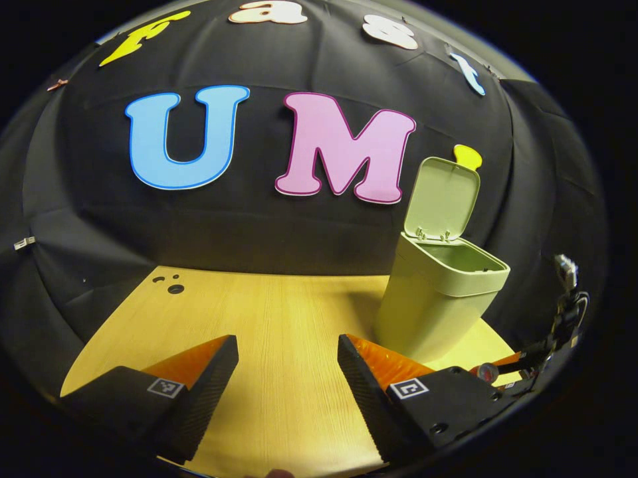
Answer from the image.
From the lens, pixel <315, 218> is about 564 mm away.
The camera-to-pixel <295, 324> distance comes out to 467 mm.
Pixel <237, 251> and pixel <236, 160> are 296 mm apart.
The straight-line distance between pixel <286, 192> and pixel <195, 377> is 486 mm.
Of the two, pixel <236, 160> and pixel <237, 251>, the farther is pixel <237, 251>.
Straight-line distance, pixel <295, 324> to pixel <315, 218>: 313 mm.
